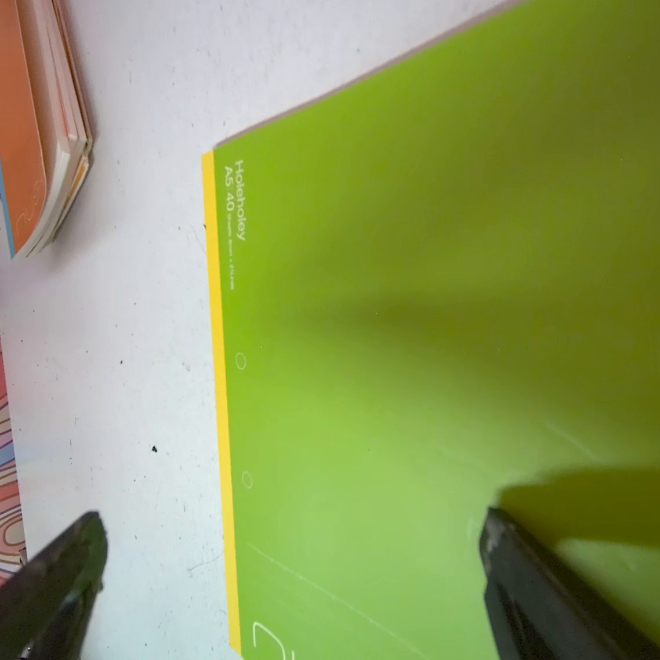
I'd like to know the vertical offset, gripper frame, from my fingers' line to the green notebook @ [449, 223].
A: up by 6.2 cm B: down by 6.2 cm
A
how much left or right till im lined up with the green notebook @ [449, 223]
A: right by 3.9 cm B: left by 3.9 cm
A
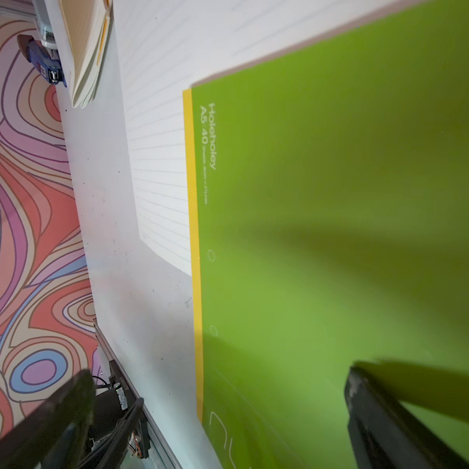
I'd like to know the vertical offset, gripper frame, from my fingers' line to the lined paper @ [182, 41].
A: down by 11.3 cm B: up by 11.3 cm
B
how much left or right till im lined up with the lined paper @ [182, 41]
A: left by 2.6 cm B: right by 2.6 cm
A
